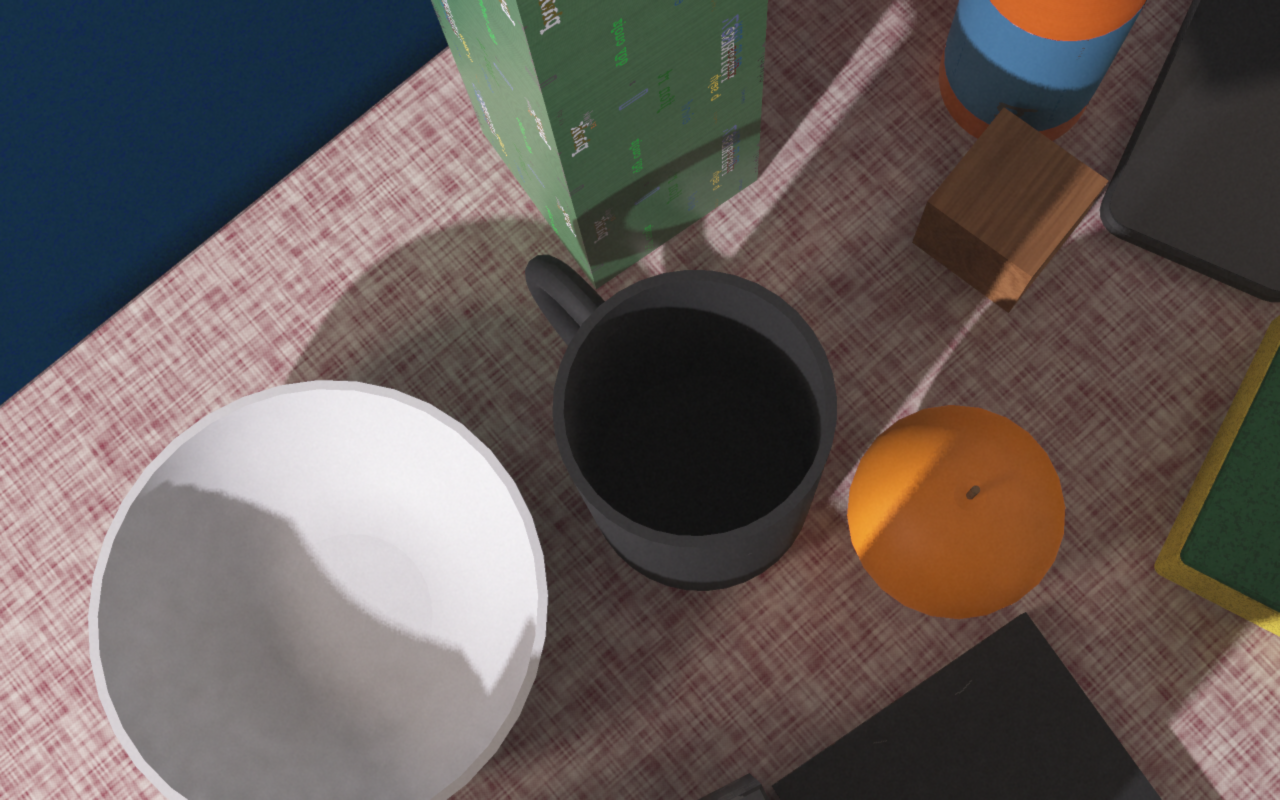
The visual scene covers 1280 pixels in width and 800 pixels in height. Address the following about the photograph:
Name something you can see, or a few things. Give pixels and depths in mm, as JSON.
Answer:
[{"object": "mug", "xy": [689, 418], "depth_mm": 516}]

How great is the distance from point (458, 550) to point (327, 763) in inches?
3.13

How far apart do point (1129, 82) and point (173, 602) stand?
0.372m

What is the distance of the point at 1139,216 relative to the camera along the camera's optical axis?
0.519 metres

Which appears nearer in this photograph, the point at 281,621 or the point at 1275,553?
the point at 1275,553

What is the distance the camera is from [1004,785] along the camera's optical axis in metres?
0.478

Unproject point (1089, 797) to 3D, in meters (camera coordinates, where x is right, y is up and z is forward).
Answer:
(0.140, -0.124, 0.476)

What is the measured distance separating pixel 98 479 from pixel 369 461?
3.87 inches

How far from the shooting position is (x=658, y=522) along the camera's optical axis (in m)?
0.508

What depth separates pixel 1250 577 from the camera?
46.3 cm

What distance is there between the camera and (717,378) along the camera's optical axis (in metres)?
0.518

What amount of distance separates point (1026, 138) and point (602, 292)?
15.1cm

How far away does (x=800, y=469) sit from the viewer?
0.510 m

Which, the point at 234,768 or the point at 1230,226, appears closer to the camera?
the point at 234,768

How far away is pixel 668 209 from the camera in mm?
505

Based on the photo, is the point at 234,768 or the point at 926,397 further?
the point at 926,397

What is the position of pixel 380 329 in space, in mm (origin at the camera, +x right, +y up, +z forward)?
(-91, 25, 533)

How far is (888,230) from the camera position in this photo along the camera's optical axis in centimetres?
53.1
